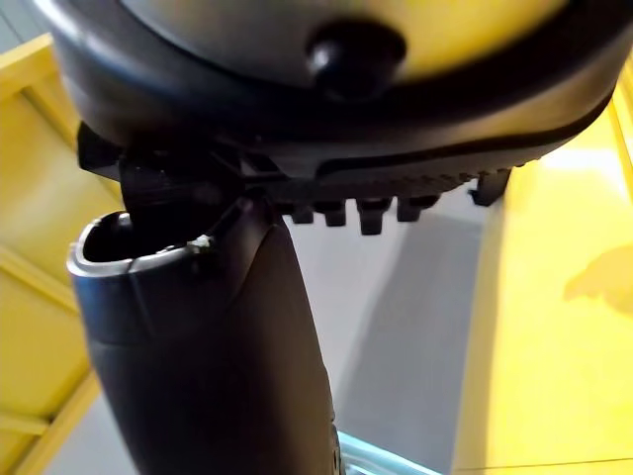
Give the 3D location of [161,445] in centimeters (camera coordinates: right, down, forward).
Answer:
(-3.5, 4.4, 6.5)

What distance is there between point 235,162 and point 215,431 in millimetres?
59

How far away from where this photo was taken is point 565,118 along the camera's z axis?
0.059m

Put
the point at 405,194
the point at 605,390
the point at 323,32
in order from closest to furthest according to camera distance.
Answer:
1. the point at 323,32
2. the point at 405,194
3. the point at 605,390

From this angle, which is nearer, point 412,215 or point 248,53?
point 248,53

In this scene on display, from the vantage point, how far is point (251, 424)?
0.068 m

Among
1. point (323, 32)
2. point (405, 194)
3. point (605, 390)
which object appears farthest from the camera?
point (605, 390)

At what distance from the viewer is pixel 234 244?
0.062 meters

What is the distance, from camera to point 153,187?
7.1cm

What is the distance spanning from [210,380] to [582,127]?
9.3 cm

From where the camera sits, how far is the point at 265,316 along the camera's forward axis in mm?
69

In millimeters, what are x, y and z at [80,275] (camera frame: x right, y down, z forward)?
(-50, 7, 62)

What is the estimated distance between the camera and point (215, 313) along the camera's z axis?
0.058 metres

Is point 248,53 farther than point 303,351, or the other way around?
point 303,351

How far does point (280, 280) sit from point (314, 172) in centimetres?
2.9

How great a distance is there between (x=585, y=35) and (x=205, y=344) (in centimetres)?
8.8

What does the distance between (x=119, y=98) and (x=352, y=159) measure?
48 millimetres

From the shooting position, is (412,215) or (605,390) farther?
(605,390)

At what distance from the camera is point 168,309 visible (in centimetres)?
5.6

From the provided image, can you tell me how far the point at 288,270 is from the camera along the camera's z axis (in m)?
0.083

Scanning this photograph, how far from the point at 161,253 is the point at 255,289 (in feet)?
0.066

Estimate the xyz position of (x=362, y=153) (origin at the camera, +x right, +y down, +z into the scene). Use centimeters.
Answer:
(0.9, -1.9, 6.4)

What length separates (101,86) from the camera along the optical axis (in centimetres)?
5.7
